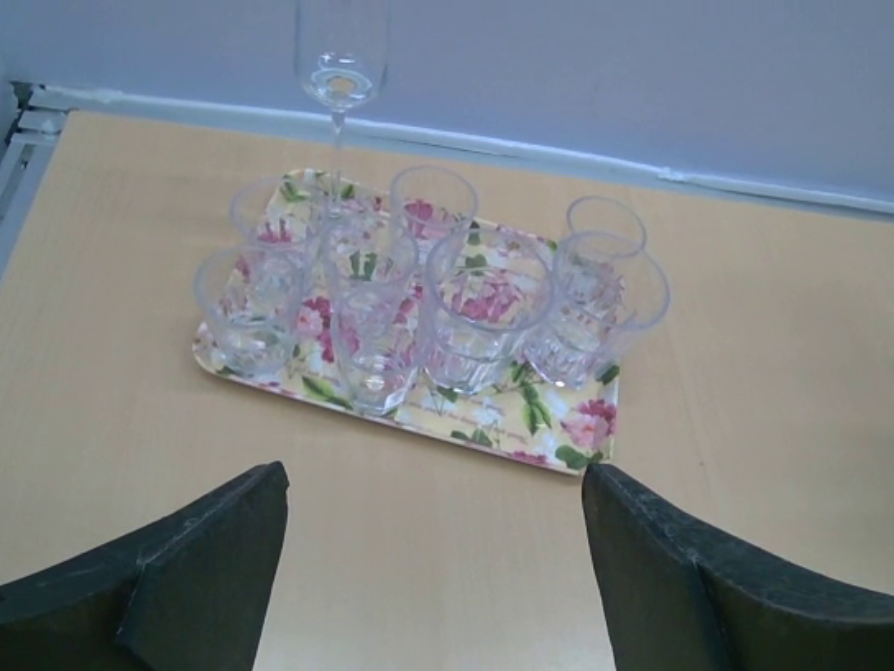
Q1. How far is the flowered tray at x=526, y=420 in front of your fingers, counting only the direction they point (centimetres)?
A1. Something like 20.0 centimetres.

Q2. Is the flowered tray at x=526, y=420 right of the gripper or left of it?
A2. Right, I think.

